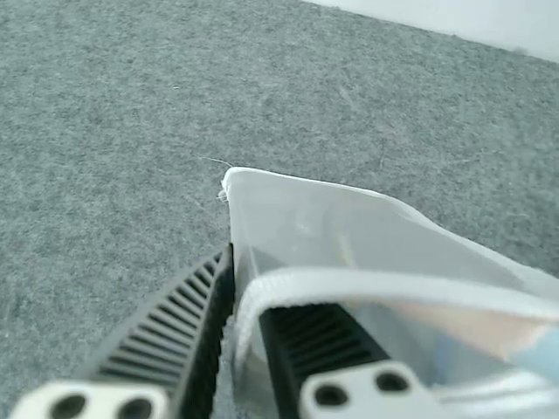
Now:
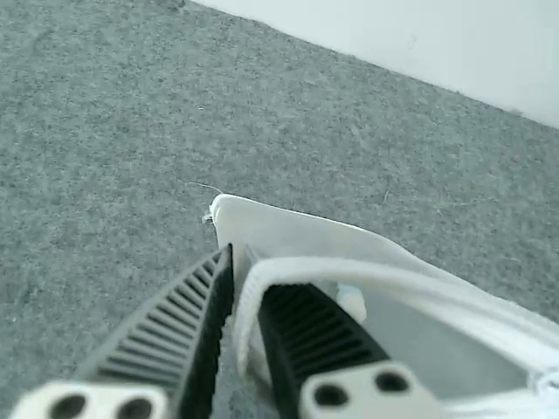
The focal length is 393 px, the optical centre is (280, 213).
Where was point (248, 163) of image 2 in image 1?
[231, 142]
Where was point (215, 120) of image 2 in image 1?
[192, 99]
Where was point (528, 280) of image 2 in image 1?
[538, 236]
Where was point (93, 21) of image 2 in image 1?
[51, 3]
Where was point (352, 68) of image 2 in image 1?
[337, 21]
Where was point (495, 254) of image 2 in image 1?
[502, 211]
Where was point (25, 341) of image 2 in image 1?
[21, 355]
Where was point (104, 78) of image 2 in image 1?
[69, 65]
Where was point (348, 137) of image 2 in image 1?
[337, 101]
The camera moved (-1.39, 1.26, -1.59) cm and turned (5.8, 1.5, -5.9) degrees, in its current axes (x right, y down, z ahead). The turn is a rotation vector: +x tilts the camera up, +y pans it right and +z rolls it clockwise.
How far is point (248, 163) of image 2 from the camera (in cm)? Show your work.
Match in image 1: (231, 142)
Lens distortion: small
Without the rotation = (231, 142) rotated by (-5.8, -1.5, 5.9) degrees = (227, 177)
Shift in x = 227 − 248 = -21 px
Pixels from centre = 227 − 280 = -53 px
Depth = (focal length × move right − pixels from centre × move ahead) / shift = (393 × (-1.39) − (-53) × (-1.59)) / (-21) = (-546.27 − 84.27) / (-21) = -630.54 / (-21) = 30.0 cm
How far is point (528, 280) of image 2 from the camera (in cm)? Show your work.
Match in image 1: (538, 236)
Lens distortion: small
Without the rotation = (538, 236) rotated by (-5.8, -1.5, 5.9) degrees = (521, 301)
Shift in y = 301 − 280 = 21 px
Pixels from centre = 301 − 213 = 88 px
Depth = (focal length × move down − pixels from centre × move ahead) / shift = (393 × 1.26 − 88 × (-1.59)) / 21 = (495.18 − (-139.92)) / 21 = 635.1 / 21 = 30.2 cm
